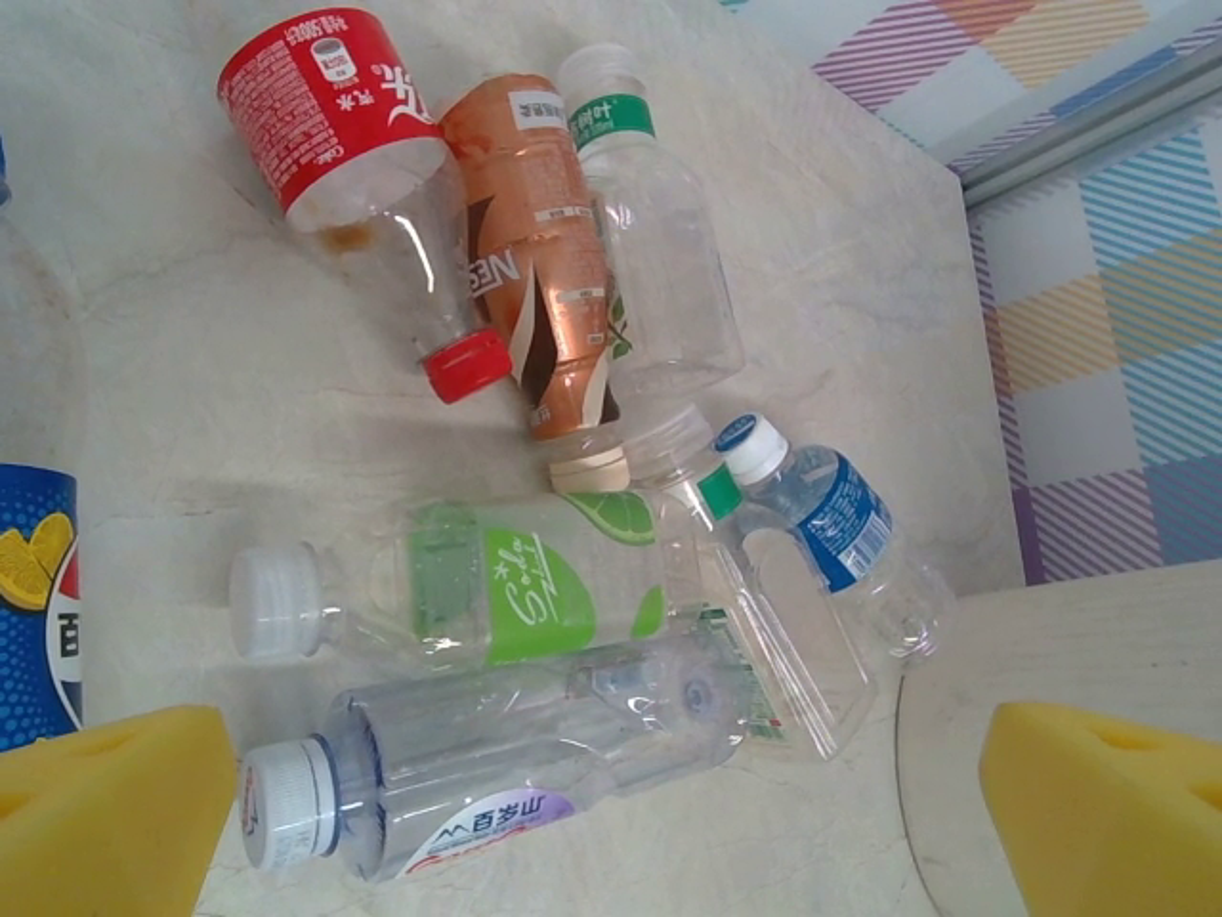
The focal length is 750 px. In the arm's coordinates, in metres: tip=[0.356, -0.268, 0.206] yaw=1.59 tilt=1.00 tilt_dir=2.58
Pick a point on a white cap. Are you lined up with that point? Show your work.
White cap: at (281, 805)
Where the gripper would land if lowered straight down: (214, 728)
Error right in the image ≈ 0.009 m
Error up in the image ≈ -0.019 m
Image right, in the arm's axes = (cos(yaw), sin(yaw)) = (cos(1.59), sin(1.59)) = (-0.019, 1.000)
Image up, in the arm's axes = (-sin(yaw), cos(yaw)) = (-1.000, -0.019)
Move = error right * image right + error up * image up = 0.009 * (-0.019, 1.000) + (-0.019) * (-1.000, -0.019) = (0.019, 0.009) m
Goal = tip + move = (0.356, -0.268) + (0.019, 0.009) = (0.375, -0.259) m
Distance to move = sqrt(0.019^2 + 0.009^2) = 0.021 m
Lined up (within 0.02 m)? 0.021 >= 0.02, so no
